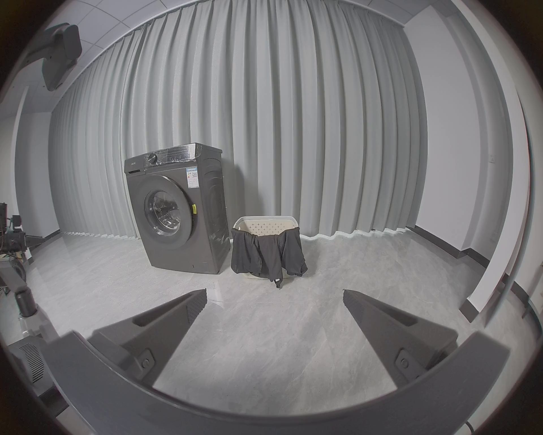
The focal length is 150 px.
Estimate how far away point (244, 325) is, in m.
0.614
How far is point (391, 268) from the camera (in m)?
0.926
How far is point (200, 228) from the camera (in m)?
0.833
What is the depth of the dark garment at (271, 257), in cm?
86.4
